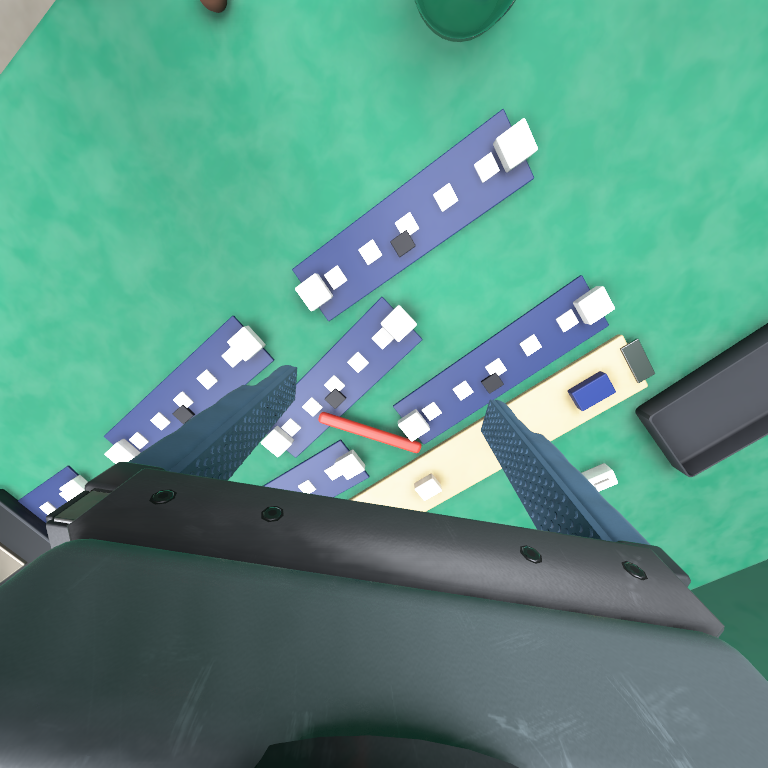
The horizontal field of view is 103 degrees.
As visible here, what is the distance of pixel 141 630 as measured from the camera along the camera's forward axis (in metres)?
0.043

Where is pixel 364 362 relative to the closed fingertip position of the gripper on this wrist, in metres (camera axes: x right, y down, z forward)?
(-0.032, -0.040, 0.220)

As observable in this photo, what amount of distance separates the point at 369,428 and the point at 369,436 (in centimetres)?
1.2

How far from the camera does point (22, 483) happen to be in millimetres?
519

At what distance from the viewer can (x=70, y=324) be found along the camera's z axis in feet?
1.410

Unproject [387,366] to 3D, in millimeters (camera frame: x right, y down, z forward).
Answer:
(5, -25, 432)

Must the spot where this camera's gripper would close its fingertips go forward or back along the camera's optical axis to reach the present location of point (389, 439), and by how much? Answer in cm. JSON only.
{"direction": "forward", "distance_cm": 24.7}

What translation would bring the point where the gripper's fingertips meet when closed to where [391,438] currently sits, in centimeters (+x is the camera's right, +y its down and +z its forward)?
(0.6, 7.0, 24.7)

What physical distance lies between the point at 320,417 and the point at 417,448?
5.93 inches

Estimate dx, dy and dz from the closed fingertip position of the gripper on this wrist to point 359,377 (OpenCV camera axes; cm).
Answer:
(-4.0, -2.0, 23.0)

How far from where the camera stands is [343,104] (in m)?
0.343

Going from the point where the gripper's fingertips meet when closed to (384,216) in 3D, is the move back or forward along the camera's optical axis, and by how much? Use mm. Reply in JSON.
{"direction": "forward", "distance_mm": 164}

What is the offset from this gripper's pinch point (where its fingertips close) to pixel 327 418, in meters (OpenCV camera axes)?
(-0.087, 0.040, 0.239)

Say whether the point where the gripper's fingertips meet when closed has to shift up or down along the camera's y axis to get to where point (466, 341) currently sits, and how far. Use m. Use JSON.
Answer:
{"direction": "up", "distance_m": 0.069}

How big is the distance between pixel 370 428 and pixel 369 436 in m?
0.012

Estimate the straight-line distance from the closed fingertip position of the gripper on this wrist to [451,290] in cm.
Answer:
25.0

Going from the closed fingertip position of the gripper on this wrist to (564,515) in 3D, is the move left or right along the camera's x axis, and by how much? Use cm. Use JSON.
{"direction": "right", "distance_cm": 6.1}

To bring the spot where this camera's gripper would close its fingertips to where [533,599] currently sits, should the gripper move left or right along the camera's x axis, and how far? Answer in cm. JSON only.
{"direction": "right", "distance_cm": 2.4}

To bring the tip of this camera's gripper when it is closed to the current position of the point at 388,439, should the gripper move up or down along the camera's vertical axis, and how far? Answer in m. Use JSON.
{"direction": "down", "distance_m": 0.072}

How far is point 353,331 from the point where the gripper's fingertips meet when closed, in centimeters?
23.0
